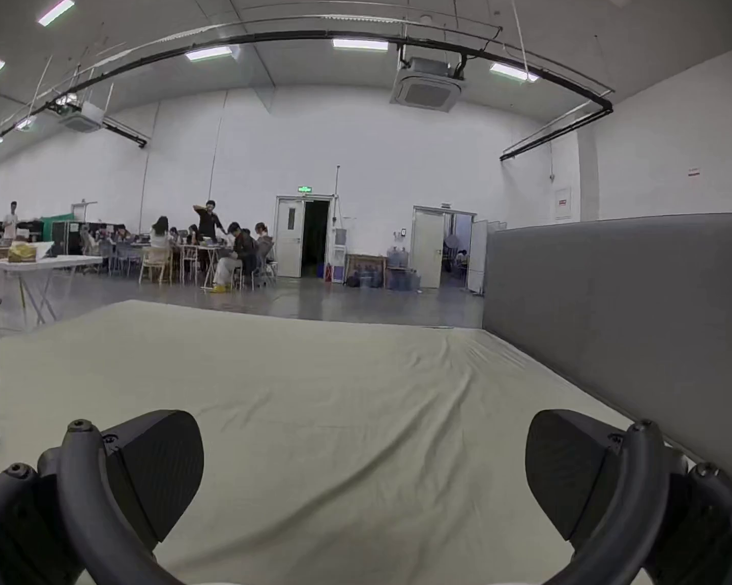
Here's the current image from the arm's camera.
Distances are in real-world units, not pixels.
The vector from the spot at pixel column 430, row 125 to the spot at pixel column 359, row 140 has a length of 2.0 meters.
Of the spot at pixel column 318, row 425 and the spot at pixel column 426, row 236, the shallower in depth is the spot at pixel column 318, row 425.
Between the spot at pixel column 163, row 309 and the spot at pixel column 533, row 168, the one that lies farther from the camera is the spot at pixel column 533, row 168.
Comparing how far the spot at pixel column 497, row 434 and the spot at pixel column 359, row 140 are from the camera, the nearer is the spot at pixel column 497, row 434.
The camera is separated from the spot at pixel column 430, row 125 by 6.8 meters.
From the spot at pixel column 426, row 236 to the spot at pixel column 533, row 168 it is 4.0 meters.
